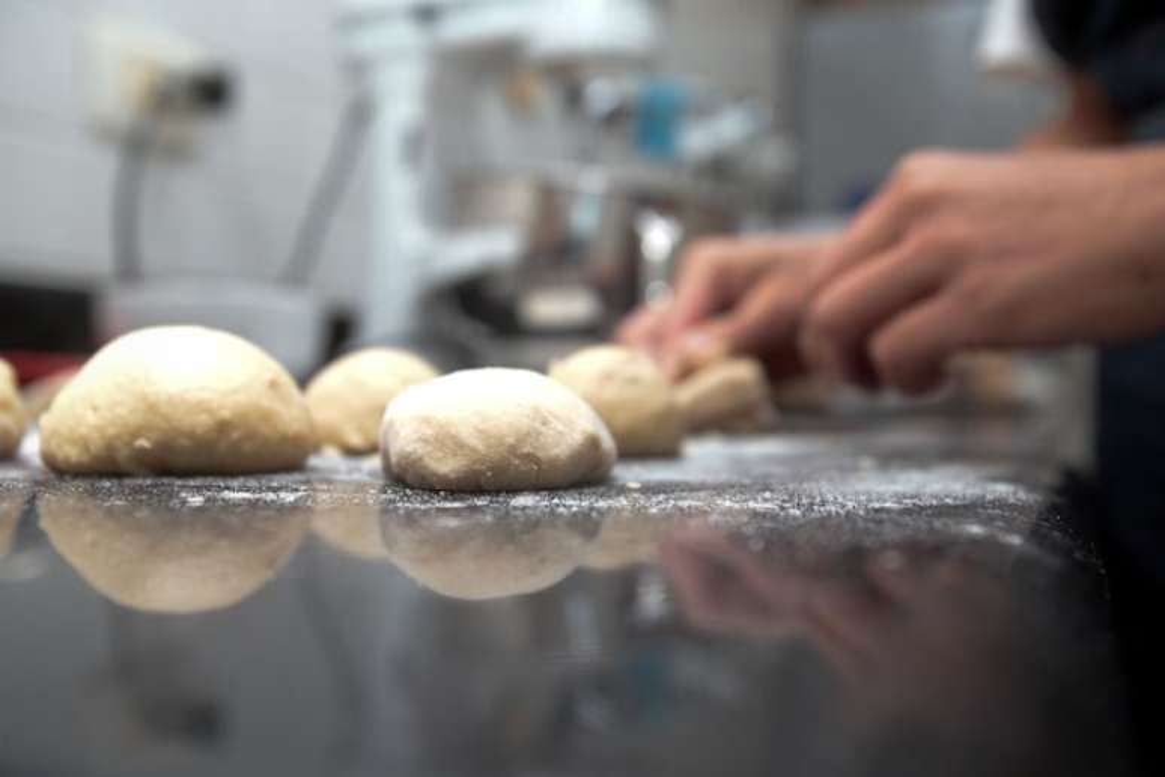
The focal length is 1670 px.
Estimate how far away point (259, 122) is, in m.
1.58
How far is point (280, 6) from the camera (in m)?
1.62
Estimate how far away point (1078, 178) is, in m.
0.97
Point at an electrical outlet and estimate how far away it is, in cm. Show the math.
Location: (142, 80)
Edge pixels: (101, 20), (187, 149)
Size in pixels = √((187 − 101)² + (149 − 20)²) = 155 px
Physical size ≈ 13.0 cm
Distance = focal length × physical size ÷ size in pixels = 1670 × 13.0 ÷ 155 = 140.1 cm
